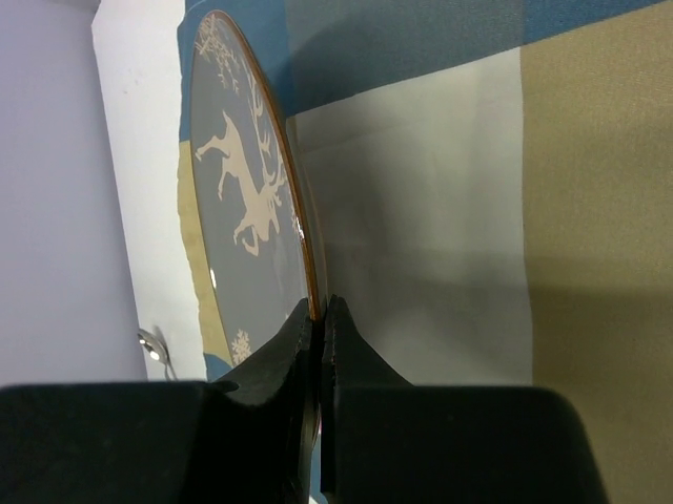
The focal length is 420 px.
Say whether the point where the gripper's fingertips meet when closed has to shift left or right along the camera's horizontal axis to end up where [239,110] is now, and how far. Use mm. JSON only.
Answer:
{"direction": "left", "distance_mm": 41}

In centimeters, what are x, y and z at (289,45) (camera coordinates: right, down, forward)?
(-2.8, -12.1, 23.8)

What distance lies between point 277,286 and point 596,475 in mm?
185

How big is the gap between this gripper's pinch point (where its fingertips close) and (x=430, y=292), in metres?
0.052

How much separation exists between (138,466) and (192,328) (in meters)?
0.448

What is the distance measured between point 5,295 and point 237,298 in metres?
0.506

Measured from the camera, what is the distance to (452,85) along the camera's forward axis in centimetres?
15.8

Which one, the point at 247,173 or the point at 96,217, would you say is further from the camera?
the point at 96,217

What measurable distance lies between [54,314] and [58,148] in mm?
243

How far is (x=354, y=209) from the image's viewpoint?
210mm

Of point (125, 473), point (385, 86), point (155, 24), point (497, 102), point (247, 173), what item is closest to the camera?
point (125, 473)

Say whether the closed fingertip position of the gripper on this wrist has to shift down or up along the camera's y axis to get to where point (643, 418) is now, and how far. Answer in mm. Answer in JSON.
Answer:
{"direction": "down", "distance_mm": 29}

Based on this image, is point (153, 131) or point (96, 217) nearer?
point (153, 131)

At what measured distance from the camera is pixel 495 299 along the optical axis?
0.506 ft

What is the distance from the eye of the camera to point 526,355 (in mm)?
149

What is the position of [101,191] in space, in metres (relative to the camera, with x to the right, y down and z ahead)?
(-0.366, -0.098, 0.636)

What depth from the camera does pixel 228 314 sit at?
0.276m

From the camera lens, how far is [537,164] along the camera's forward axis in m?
0.137

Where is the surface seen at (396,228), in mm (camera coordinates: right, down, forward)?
(26, -12, 189)

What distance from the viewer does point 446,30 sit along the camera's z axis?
0.157 m

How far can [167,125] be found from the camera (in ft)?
1.429

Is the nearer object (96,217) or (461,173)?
(461,173)

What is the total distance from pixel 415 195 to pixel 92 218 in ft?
2.003

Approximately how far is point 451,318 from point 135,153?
517 mm

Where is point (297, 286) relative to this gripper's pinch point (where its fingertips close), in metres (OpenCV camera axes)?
(-0.013, -0.006, 0.034)

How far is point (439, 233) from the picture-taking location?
171 millimetres

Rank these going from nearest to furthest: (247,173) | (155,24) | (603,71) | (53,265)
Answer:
(603,71)
(247,173)
(155,24)
(53,265)
